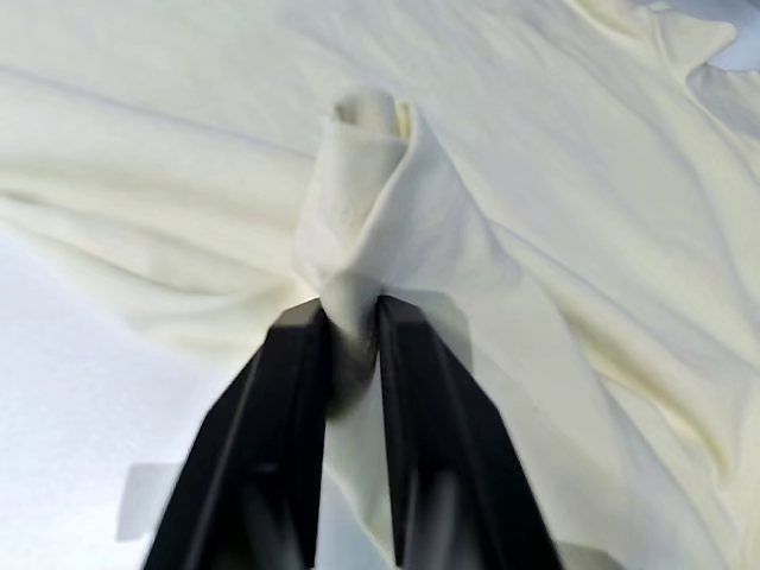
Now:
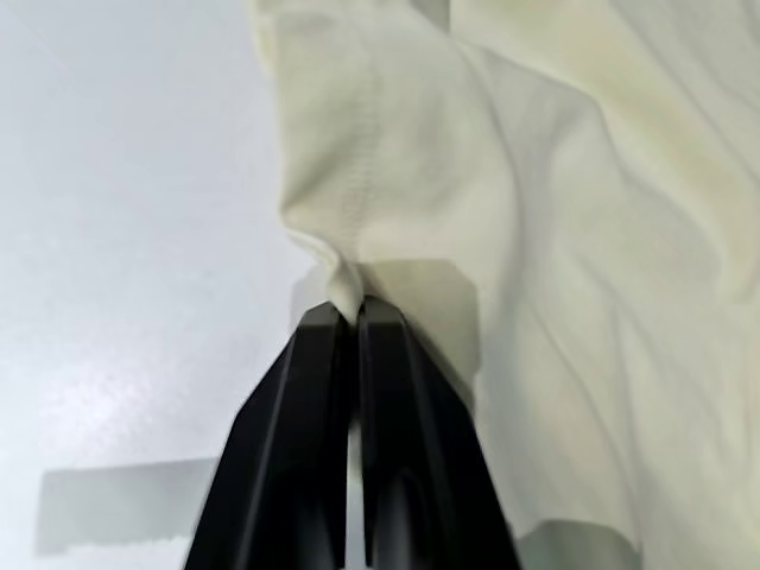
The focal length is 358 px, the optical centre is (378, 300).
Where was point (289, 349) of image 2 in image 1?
on the gripper
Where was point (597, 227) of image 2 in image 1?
[551, 493]
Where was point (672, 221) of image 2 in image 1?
[627, 448]
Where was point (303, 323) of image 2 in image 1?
on the gripper
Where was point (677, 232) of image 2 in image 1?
[636, 459]
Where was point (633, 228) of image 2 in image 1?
[589, 476]
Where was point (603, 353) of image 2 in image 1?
out of view
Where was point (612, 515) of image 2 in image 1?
out of view
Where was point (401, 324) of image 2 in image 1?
on the gripper
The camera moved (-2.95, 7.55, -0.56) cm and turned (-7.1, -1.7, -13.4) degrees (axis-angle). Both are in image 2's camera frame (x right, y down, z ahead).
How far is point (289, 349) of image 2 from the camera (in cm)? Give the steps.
Match in image 1: it moves with the camera, so can't triangulate
Depth: about 6.9 cm
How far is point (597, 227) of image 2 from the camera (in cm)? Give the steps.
Match in image 1: (551, 493)
Lens distortion: small
With the camera's turn undone = (551, 493) rotated by (7.1, 1.7, 13.4) degrees = (511, 475)
Parallax in y = 475 - 227 = 248 px
Pixels from centre = 475 - 300 = 175 px
Depth = (focal length * move down - pixels from centre * move ahead) / parallax = (358 * 7.55 - 175 * (-0.56)) / 248 = (2702.9 - (-98)) / 248 = 2800.9 / 248 = 11.3 cm
